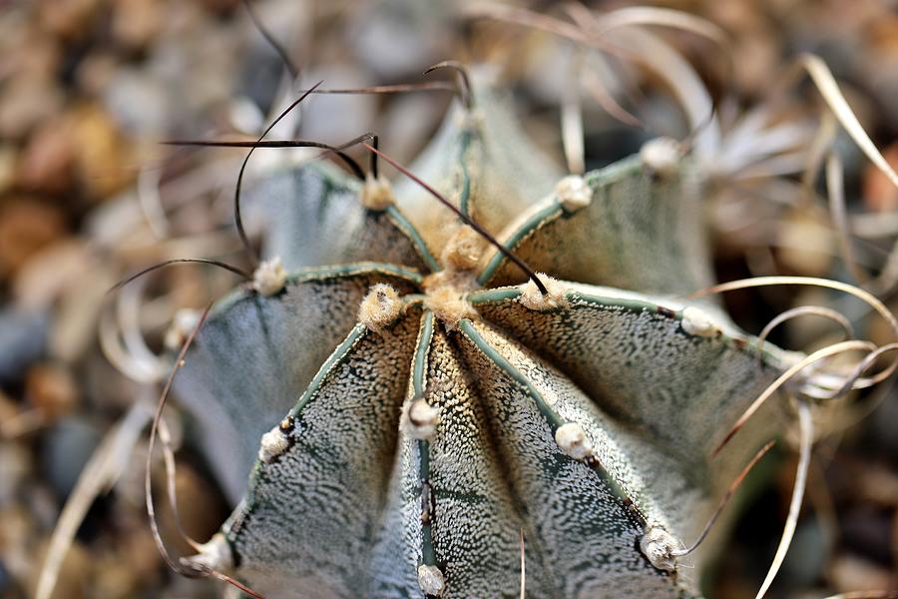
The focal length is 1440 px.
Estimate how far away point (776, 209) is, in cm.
17.7
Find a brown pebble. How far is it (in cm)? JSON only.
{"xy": [48, 159], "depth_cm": 19.0}
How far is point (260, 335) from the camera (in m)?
0.141
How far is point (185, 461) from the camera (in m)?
0.157
